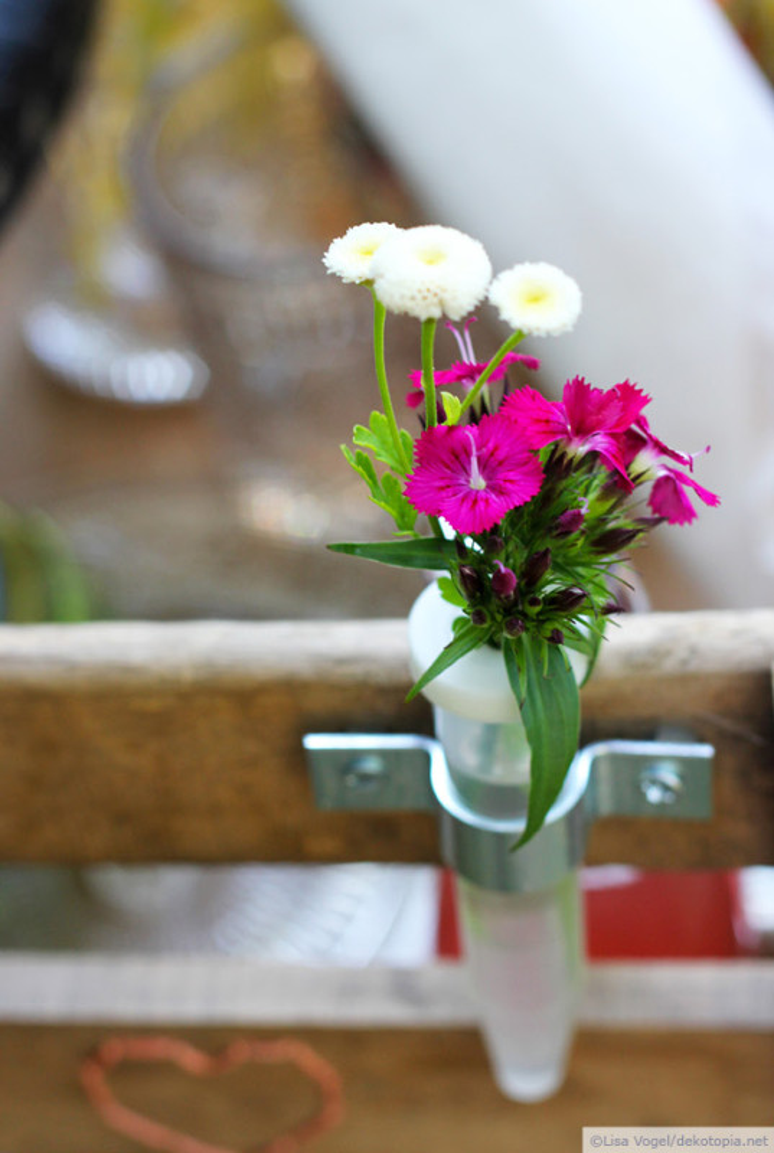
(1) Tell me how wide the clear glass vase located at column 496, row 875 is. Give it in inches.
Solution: 0.9 in
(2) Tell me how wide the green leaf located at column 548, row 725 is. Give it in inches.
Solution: 0.3 in
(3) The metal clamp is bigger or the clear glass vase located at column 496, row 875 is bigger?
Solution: the clear glass vase
